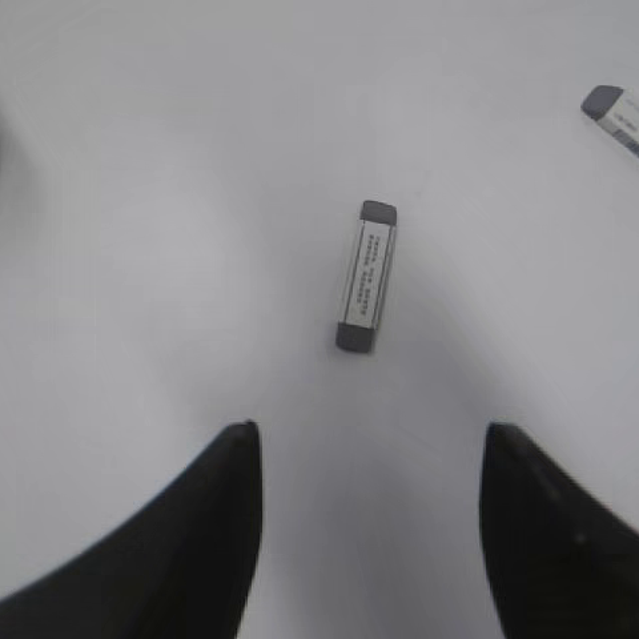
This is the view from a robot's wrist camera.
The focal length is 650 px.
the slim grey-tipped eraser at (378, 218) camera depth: 27.8 cm.
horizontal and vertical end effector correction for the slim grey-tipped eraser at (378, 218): Right 0.6 cm; up 0.3 cm.
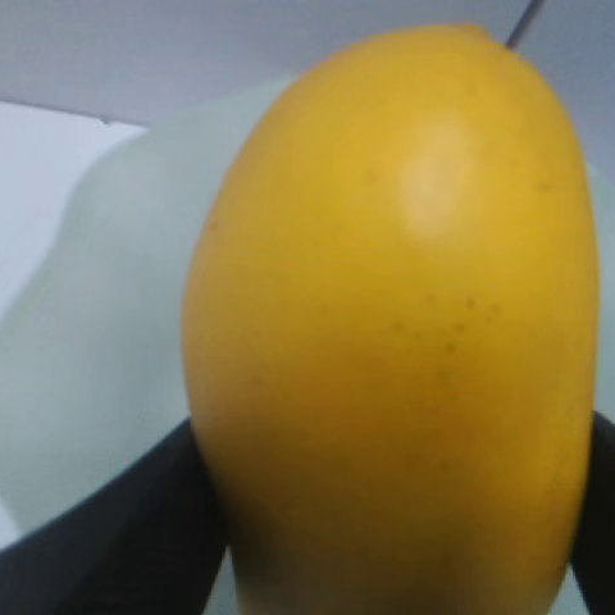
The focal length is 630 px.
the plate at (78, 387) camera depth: 19.4 cm.
